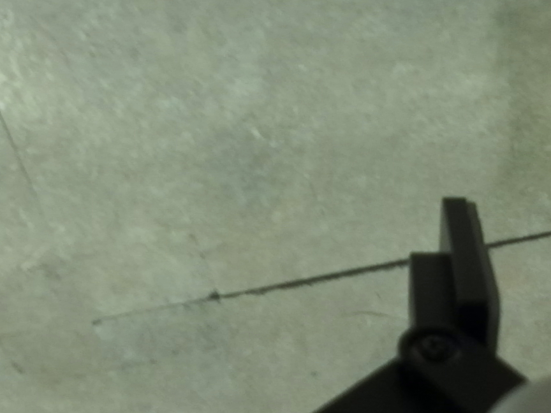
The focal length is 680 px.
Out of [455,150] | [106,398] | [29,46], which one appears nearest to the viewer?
[29,46]

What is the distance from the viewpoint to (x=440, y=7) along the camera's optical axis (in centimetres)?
18.2

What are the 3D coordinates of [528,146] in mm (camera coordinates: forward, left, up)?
(209, -81, 19)

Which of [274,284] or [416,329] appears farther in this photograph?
[274,284]

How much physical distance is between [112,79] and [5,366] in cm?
11.3

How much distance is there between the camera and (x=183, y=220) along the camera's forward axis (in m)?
0.216

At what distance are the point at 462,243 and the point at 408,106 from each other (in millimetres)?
83

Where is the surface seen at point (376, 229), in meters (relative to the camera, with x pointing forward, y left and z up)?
(0.223, -0.034, -0.008)

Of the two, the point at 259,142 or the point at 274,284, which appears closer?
the point at 259,142

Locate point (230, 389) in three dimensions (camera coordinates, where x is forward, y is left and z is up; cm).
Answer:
(26.0, 1.6, -6.8)

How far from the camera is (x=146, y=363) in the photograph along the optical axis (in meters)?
0.248

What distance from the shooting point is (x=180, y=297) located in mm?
233

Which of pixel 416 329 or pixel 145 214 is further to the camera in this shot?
pixel 145 214

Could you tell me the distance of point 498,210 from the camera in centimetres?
22.2

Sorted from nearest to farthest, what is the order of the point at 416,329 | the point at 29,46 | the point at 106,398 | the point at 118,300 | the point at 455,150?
the point at 416,329 → the point at 29,46 → the point at 455,150 → the point at 118,300 → the point at 106,398

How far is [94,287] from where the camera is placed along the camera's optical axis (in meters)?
0.228

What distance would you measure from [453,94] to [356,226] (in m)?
0.054

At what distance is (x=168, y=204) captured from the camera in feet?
0.695

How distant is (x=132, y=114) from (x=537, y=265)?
147 millimetres

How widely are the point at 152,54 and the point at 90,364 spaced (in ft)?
0.383

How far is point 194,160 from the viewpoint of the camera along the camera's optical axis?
0.670 ft

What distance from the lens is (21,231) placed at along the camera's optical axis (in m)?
0.214
